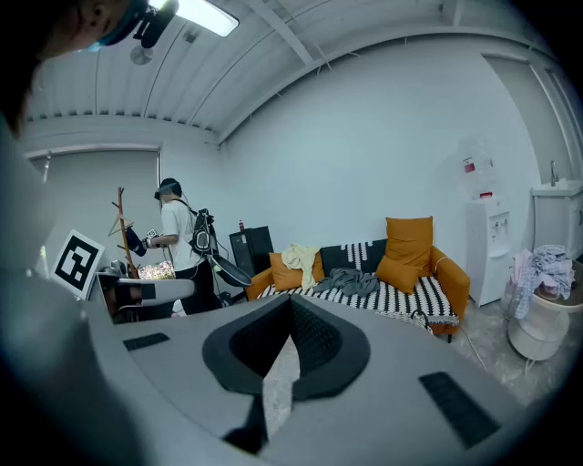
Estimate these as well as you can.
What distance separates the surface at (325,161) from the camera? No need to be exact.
The depth is 1.3 m.
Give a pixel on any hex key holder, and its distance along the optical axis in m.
I can't tell, because I don't see any hex key holder.
